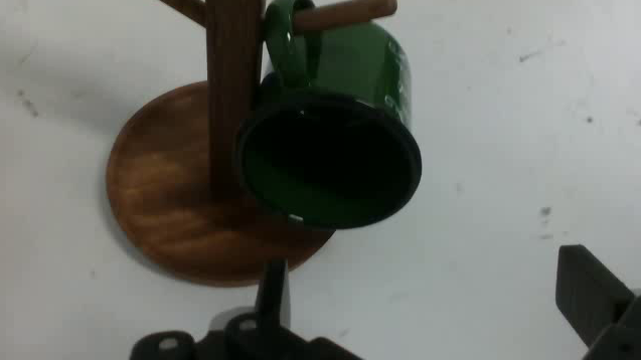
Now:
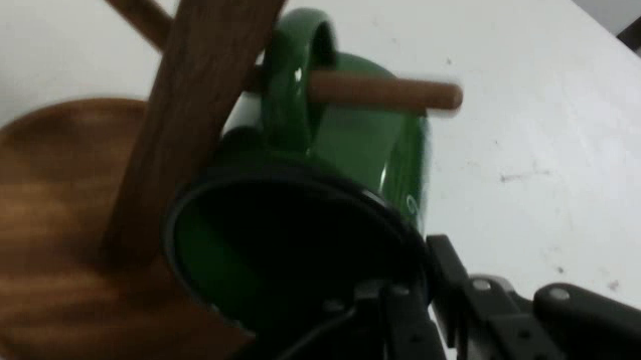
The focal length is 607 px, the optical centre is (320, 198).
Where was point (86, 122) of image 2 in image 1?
[179, 103]
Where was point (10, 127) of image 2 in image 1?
[133, 120]
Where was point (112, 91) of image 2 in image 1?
[191, 79]
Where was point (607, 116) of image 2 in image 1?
out of view
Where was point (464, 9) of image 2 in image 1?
out of view
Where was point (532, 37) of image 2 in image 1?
out of view
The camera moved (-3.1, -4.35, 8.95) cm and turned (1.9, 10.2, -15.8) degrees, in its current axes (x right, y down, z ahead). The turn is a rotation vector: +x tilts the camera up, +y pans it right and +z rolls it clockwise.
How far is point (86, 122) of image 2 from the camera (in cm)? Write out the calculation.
In image 1: (179, 103)
Lens distortion: small
With the camera's turn undone = (179, 103) rotated by (-1.9, -10.2, 15.8) degrees = (92, 67)
Shift in y = 67 - 122 = -55 px
Pixels from centre = 67 - 198 = -131 px
Depth = (focal length * move down - pixels from centre * move ahead) / shift = (607 * (-4.35) - (-131) * 8.95) / (-55) = (-2640.45 - (-1172.45)) / (-55) = -1468 / (-55) = 26.7 cm
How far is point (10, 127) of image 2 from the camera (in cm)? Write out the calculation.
In image 1: (133, 120)
Lens distortion: small
With the camera's turn undone = (133, 120) rotated by (-1.9, -10.2, 15.8) degrees = (38, 69)
Shift in y = 69 - 127 = -58 px
Pixels from centre = 69 - 198 = -129 px
Depth = (focal length * move down - pixels from centre * move ahead) / shift = (607 * (-4.35) - (-129) * 8.95) / (-58) = (-2640.45 - (-1154.55)) / (-58) = -1485.9 / (-58) = 25.6 cm
